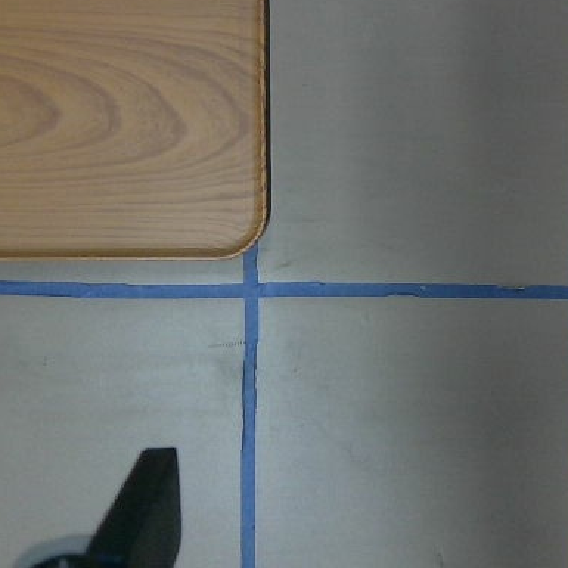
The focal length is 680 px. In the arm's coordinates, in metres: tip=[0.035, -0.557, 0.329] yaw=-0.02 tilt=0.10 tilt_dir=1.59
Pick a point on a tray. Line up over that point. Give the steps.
Tray: at (58, 96)
Going straight down, the gripper lands at: (349, 291)
Error right in the picture ≈ -0.208 m
Error up in the picture ≈ 0.142 m
Picture right, in the arm's axes = (cos(yaw), sin(yaw)) = (cos(-0.02), sin(-0.02)) = (1.000, -0.020)
Picture up, in the arm's axes = (-sin(yaw), cos(yaw)) = (0.020, 1.000)
Move = error right × picture right + error up × picture up = -0.208 × (1.000, -0.020) + 0.142 × (0.020, 1.000) = (-0.205, 0.146) m
New position = tip + move = (0.035, -0.557) + (-0.205, 0.146) = (-0.170, -0.411) m
Length of the move = √((-0.205)² + 0.146²) = 0.252 m
Lined up before the move (within 0.02 m)? 0.252 ≥ 0.02, so no
